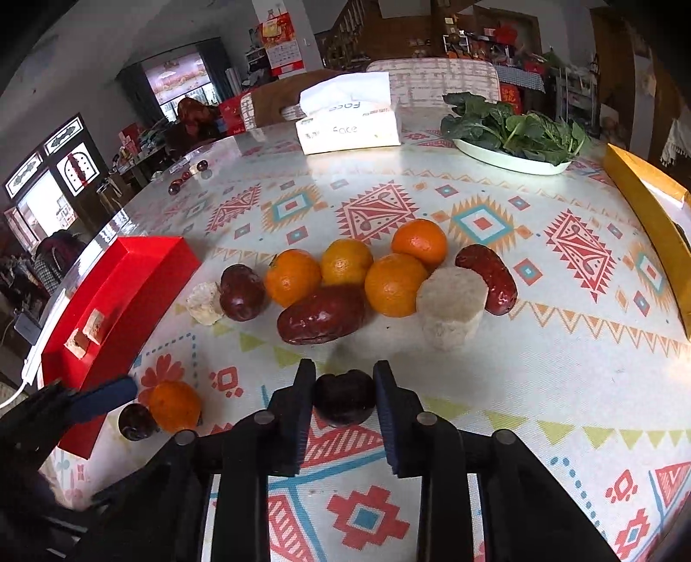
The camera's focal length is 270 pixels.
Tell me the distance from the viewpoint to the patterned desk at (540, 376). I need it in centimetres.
The patterned desk at (540, 376) sits about 10.3 centimetres away.
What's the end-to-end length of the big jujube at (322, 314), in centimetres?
Estimated 4.9 centimetres.
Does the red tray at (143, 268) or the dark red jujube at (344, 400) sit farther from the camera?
The more distant is the red tray.
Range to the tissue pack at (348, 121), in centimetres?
It's 28.5 centimetres away.
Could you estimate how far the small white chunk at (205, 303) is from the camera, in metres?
0.167 metres, roughly.
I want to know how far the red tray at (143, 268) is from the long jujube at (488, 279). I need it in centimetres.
I get 35.3 centimetres.
